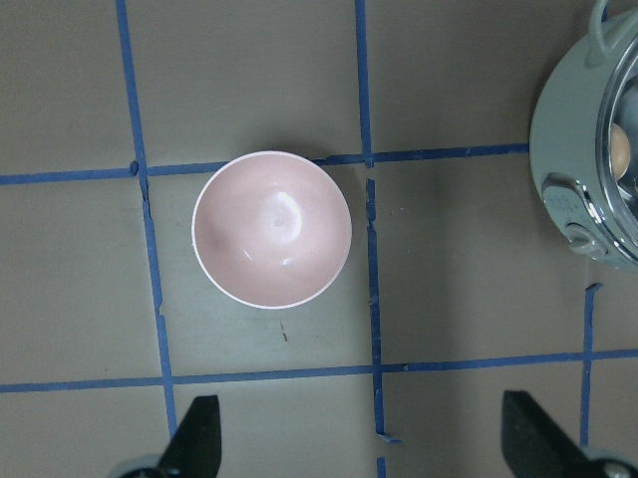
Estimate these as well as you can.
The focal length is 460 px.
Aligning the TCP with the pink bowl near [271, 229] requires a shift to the left.
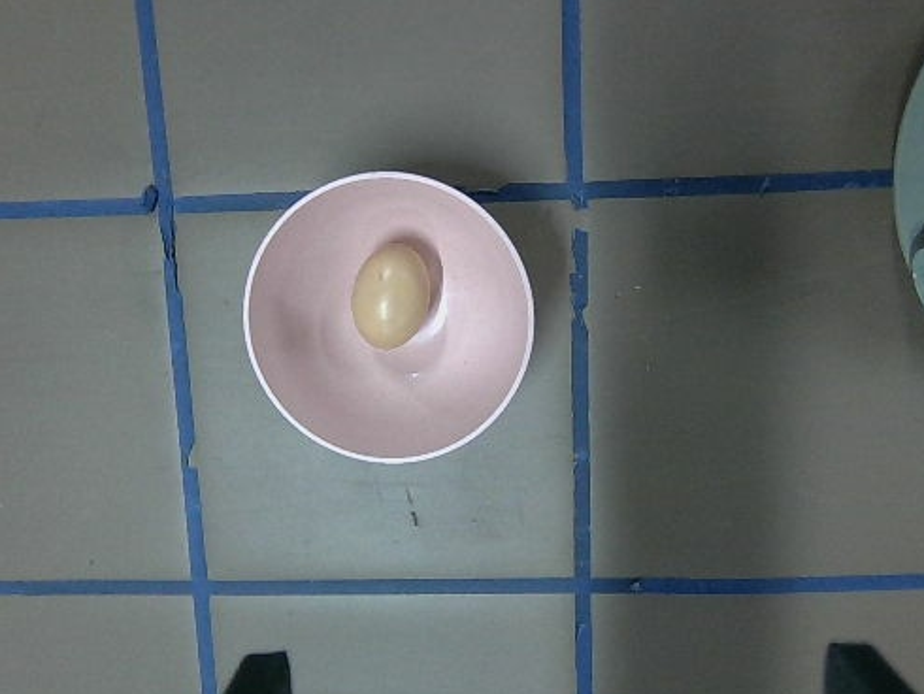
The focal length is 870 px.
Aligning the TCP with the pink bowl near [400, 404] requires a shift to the left.
